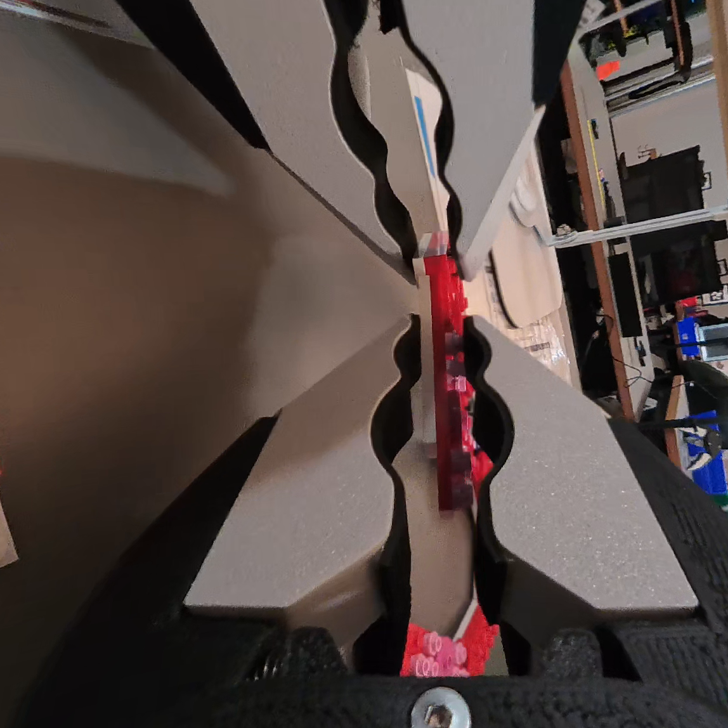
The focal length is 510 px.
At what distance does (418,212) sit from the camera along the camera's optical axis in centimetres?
25.6

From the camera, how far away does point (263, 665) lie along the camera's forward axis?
0.063 metres

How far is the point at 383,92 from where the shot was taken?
246 mm

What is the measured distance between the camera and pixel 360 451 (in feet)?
0.293

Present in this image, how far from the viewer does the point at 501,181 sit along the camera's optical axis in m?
0.122

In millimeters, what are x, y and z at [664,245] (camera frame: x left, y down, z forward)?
(-1547, -606, 2383)

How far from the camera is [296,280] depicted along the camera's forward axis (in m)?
0.179

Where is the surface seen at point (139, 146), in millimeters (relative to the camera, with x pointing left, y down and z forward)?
(54, -55, 141)

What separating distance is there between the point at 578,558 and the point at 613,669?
13 millimetres

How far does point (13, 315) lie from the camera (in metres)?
0.114

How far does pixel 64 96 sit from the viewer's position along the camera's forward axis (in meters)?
0.128

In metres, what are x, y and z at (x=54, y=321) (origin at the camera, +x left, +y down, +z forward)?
(0.062, -0.009, 0.119)

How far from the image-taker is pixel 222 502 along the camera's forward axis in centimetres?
8.3
